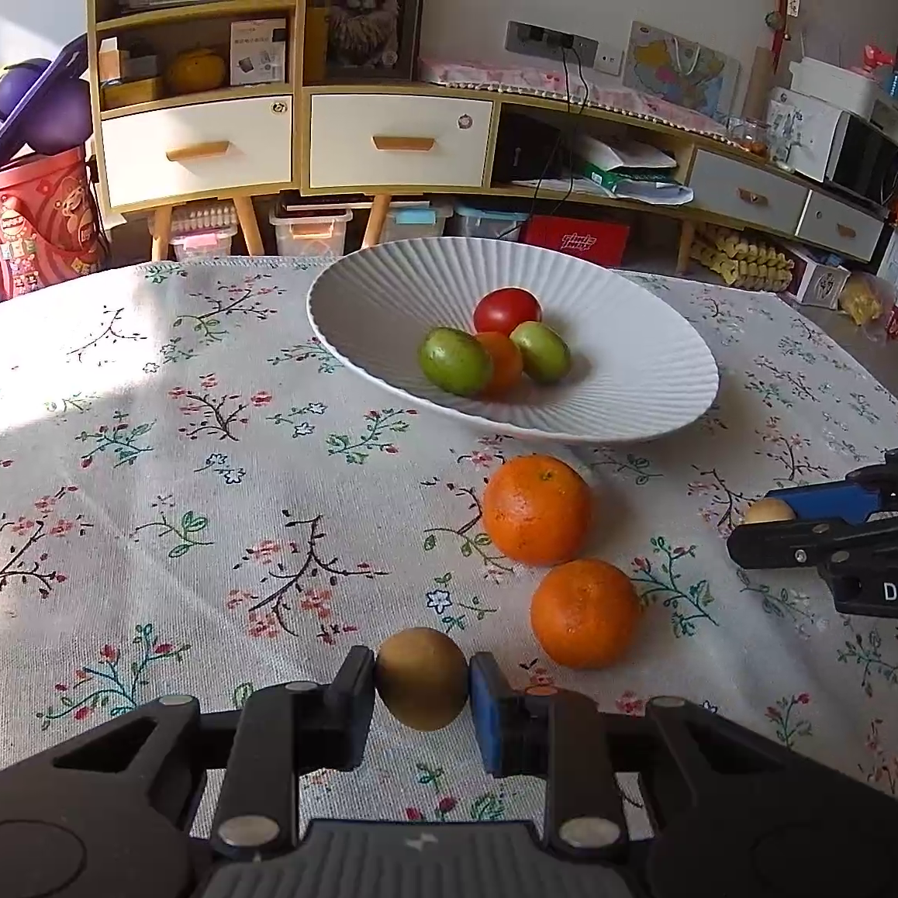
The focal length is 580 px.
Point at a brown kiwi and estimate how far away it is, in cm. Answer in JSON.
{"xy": [421, 679], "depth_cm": 14.1}
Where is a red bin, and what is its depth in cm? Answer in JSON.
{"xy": [39, 217], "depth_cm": 81.3}
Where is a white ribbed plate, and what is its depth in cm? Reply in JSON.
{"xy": [639, 404], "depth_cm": 25.6}
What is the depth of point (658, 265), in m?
1.37
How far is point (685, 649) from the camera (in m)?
0.20
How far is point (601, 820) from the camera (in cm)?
6.3
